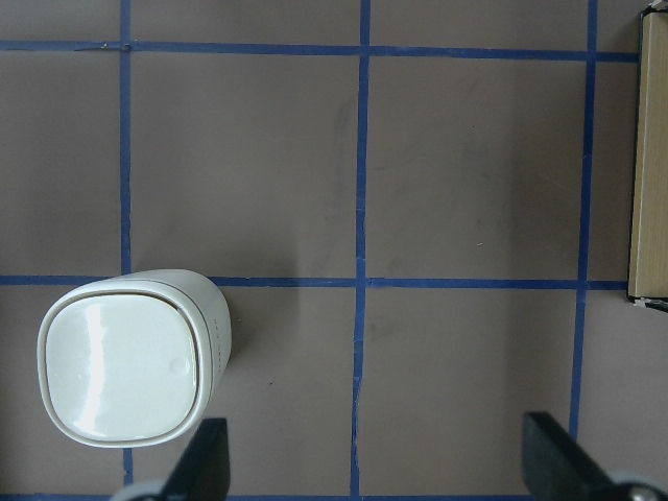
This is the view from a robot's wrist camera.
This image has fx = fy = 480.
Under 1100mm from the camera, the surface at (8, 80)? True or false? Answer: true
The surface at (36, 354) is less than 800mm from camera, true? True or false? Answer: true
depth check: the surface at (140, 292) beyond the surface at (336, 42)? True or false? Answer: false
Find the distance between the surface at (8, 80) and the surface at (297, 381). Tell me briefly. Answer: My estimate is 422mm.
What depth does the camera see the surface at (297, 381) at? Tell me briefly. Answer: About 511mm from the camera.
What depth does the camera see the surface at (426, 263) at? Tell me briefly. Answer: 505mm, roughly.
